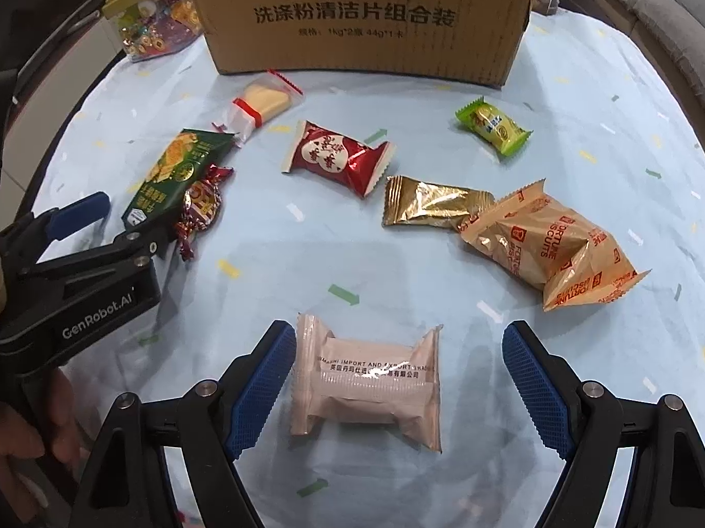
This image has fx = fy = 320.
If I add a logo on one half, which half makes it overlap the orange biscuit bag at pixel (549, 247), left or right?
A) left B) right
B) right
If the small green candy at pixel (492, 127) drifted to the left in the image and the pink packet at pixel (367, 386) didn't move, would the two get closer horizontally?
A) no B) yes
B) yes
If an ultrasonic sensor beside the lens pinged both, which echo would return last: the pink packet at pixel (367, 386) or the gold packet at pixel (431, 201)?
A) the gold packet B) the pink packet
A) the gold packet
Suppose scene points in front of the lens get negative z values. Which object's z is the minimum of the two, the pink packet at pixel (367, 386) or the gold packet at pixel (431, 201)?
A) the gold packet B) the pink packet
A) the gold packet
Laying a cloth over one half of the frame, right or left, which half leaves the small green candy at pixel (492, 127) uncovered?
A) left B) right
A) left
